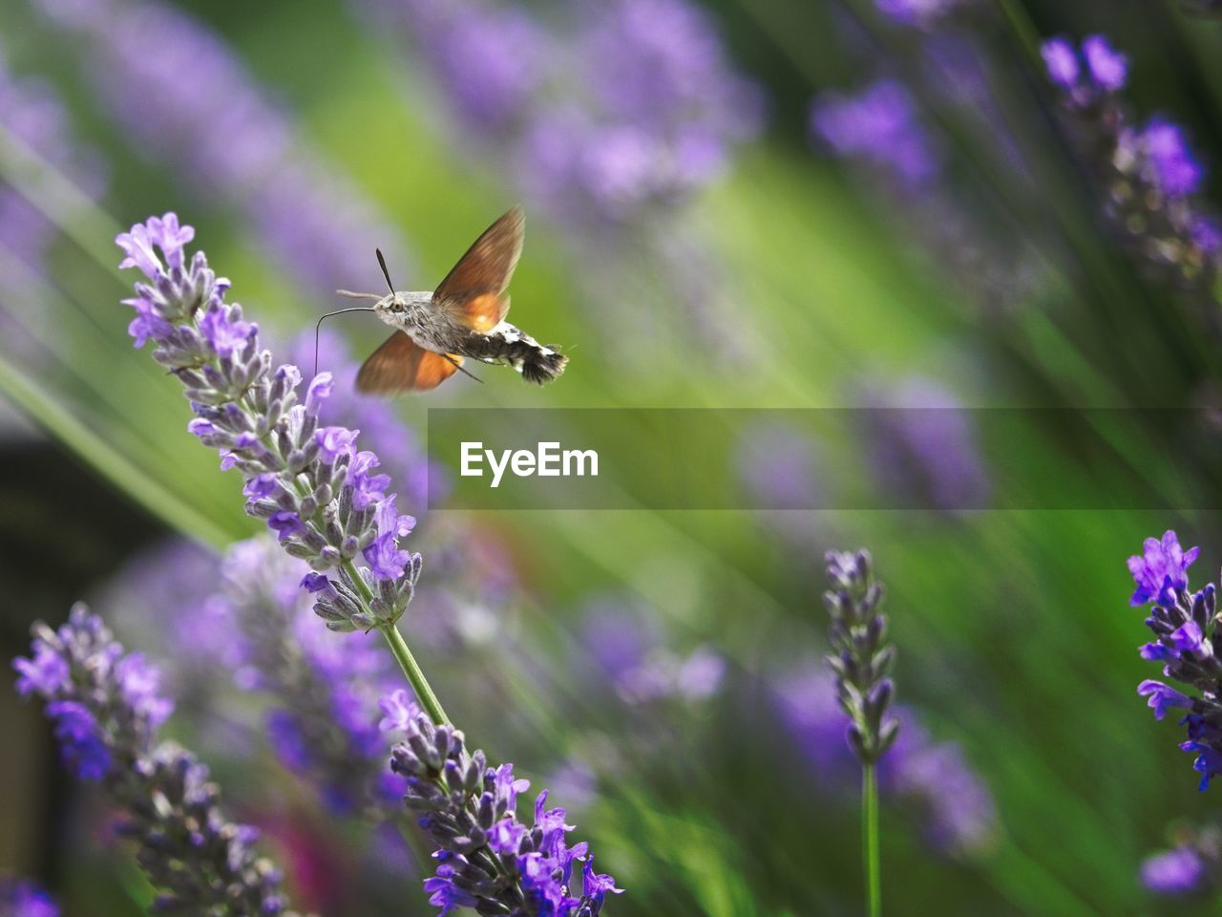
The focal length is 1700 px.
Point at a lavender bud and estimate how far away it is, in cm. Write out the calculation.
Pixel: (860, 653)
Edges: (846, 553), (875, 760)
Apparent span = √((875 − 846)² + (760 − 553)²) = 209 px
Real span ≈ 3.4 cm
Depth = focal length × real span ÷ apparent span = 1700 × 3.4 ÷ 209 = 27.7 cm
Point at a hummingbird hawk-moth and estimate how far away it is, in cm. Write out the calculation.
Pixel: (456, 322)
Edges: (358, 380), (519, 253)
Apparent span = √((519 − 358)² + (380 − 253)²) = 205 px
Real span ≈ 3.5 cm
Depth = focal length × real span ÷ apparent span = 1700 × 3.5 ÷ 205 = 29.0 cm
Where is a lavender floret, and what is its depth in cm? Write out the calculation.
Pixel: (274, 433)
Edges: (135, 227), (398, 616)
Apparent span = √((398 − 135)² + (616 − 227)²) = 470 px
Real span ≈ 6.8 cm
Depth = focal length × real span ÷ apparent span = 1700 × 6.8 ÷ 470 = 24.6 cm
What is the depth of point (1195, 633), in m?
0.23
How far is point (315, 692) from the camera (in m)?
0.30
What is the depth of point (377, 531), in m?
0.25
